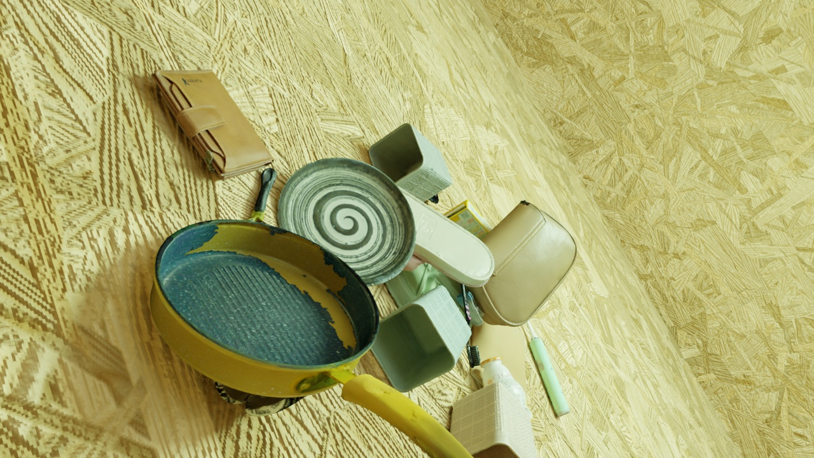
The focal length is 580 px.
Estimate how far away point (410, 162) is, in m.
0.94
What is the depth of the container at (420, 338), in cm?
73.3
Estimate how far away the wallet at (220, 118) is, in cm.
65.2
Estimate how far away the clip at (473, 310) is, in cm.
89.5
